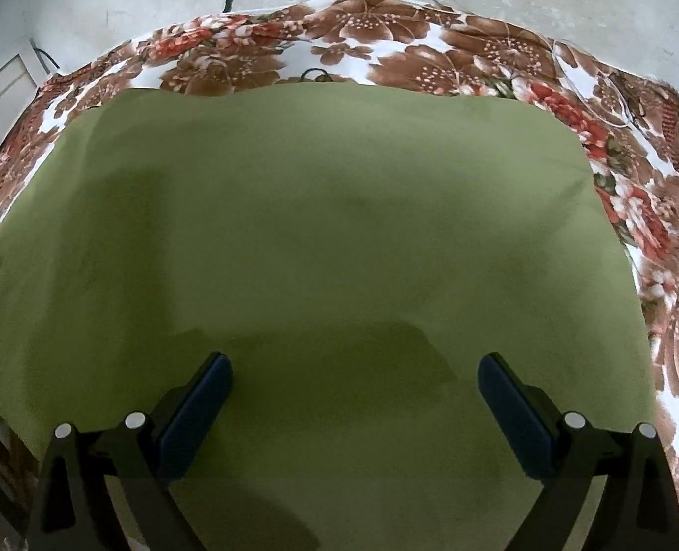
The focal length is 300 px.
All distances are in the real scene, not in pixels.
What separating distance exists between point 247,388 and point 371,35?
0.496 m

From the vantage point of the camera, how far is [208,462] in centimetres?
10.7

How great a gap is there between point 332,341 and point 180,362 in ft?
0.241

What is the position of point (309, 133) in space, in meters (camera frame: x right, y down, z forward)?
(-0.020, -0.092, 0.181)

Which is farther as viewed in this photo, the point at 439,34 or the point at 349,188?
the point at 439,34

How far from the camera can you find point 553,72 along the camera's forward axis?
322mm

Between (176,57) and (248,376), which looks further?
(176,57)

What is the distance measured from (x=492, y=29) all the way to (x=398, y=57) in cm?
19.4

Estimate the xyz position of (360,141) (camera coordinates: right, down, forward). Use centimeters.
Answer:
(1.2, -8.5, 18.0)

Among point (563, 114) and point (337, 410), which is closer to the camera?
point (337, 410)

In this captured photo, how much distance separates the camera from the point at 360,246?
155mm

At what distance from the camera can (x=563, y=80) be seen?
32.0 centimetres

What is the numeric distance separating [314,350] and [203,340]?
5.3 cm

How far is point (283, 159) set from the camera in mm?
173

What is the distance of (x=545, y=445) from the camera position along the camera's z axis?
58 mm

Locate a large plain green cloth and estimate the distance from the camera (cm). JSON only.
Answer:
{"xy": [348, 230], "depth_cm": 15.8}

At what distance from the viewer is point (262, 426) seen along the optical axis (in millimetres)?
118

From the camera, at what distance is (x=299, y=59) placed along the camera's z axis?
1.168ft
